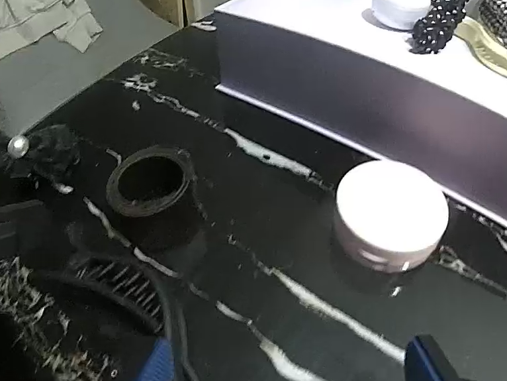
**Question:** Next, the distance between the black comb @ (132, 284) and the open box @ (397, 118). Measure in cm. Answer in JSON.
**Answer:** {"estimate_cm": 14.3}

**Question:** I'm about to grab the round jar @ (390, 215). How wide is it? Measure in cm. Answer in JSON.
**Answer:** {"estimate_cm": 4.8}

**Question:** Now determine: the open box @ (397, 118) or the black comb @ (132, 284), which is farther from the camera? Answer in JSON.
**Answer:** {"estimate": "open box"}

